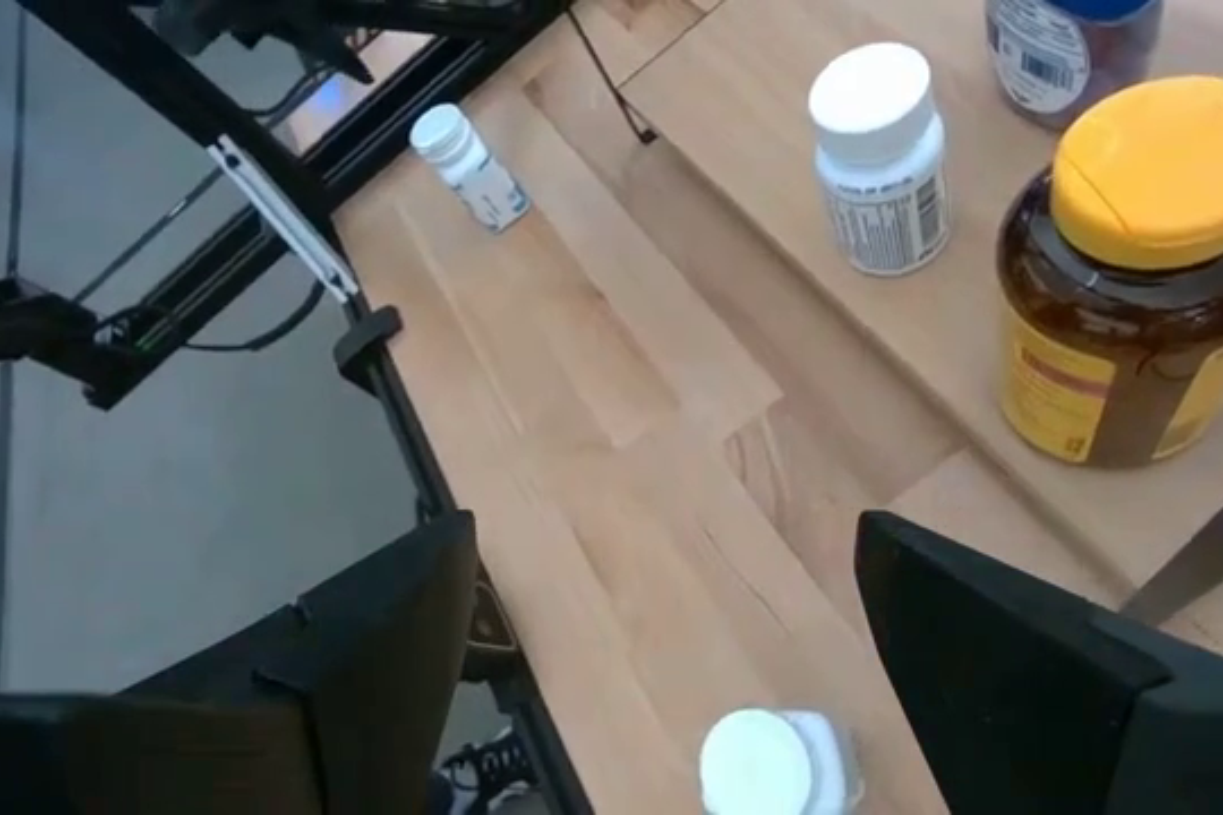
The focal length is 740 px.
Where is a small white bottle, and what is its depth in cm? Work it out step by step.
Position in the image: (870, 98)
Edges: (815, 167), (944, 153)
Size in the image = sqrt((944 - 815)^2 + (167 - 153)^2) = 130 px
Real size: about 4.9 cm
Distance from the camera = focal length * real size / size in the image = 740 * 4.9 / 130 = 27.9 cm
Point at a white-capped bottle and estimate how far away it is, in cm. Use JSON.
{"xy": [780, 761], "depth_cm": 24.6}
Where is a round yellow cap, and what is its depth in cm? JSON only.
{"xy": [1178, 155], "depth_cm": 17.3}
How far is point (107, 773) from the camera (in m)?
0.038
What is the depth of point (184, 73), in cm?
52.5
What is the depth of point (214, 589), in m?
1.785
